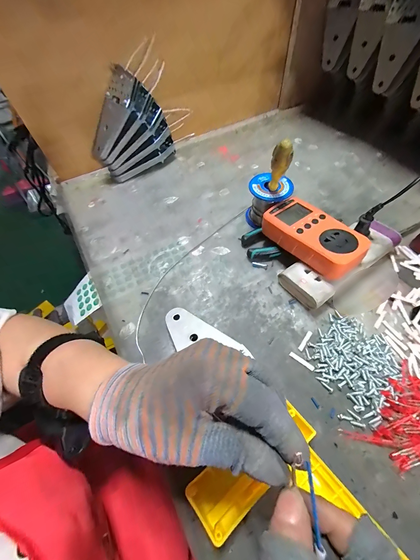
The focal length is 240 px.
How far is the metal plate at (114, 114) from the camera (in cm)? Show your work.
Endpoints: (126, 69), (102, 164)
Actual size ~ 16.5 cm
Size in the image = sqrt((126 - 102)**2 + (164 - 69)**2) = 98 px
Depth = focal length * actual size / size in the image = 240 * 16.5 / 98 = 40.4 cm
